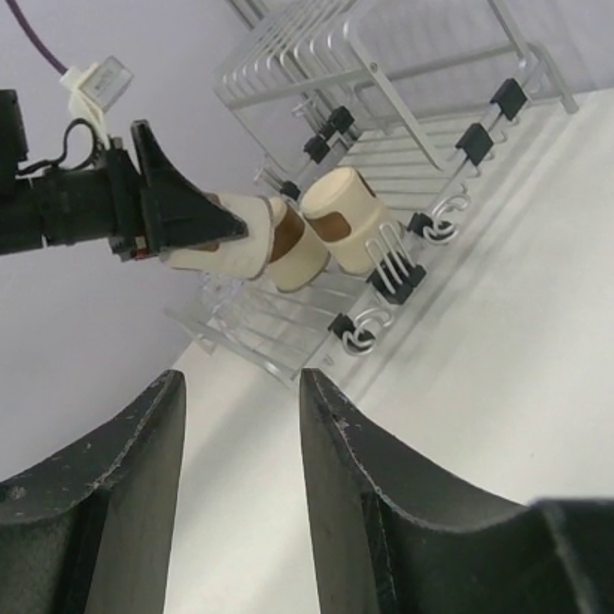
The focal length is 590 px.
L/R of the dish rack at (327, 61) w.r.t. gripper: right
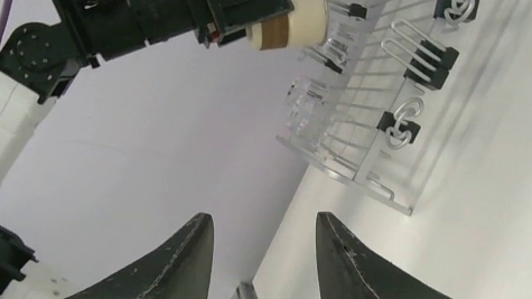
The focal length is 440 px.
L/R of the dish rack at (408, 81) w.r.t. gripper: right
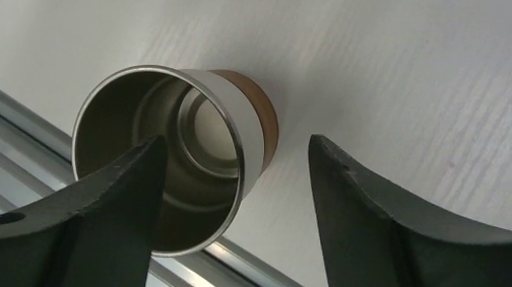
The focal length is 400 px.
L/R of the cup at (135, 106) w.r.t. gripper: left
